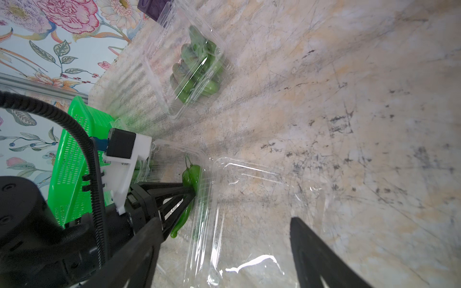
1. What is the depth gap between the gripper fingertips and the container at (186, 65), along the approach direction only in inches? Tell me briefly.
Roughly 9.3 inches ahead of the tips.
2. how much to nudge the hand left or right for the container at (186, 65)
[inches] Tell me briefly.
Estimate: 2.7 inches to the left.
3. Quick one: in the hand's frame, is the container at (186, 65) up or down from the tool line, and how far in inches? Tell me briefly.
Looks like 2.7 inches up.
